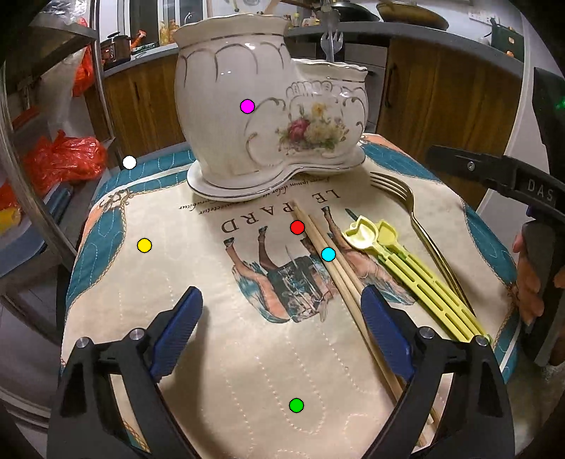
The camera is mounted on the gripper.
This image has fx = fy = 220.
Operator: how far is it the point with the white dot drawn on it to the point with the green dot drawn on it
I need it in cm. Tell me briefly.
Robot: Somewhere around 165.7 centimetres.
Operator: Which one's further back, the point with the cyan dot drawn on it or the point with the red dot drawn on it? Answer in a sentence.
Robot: My answer is the point with the red dot drawn on it.
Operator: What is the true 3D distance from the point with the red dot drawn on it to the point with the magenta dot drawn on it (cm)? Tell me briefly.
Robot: Somewhere around 9.5 centimetres.
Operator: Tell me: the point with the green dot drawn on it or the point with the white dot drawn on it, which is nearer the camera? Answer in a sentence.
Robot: The point with the green dot drawn on it is in front.
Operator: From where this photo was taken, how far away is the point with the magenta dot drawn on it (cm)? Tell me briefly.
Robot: About 11.6 centimetres.
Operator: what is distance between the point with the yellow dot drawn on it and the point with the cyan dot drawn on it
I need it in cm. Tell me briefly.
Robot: About 14.1 centimetres.
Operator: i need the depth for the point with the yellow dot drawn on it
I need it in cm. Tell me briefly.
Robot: Depth: 15.0 centimetres.
